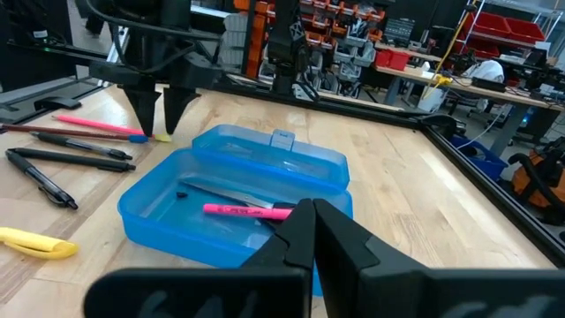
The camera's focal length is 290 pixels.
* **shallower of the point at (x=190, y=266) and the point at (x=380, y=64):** point at (x=190, y=266)
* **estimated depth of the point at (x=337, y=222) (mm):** 82
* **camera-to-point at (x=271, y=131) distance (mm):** 541
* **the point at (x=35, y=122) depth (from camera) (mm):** 407
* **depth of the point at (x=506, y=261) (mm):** 335
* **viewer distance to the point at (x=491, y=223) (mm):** 404
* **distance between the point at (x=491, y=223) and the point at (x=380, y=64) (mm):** 1926
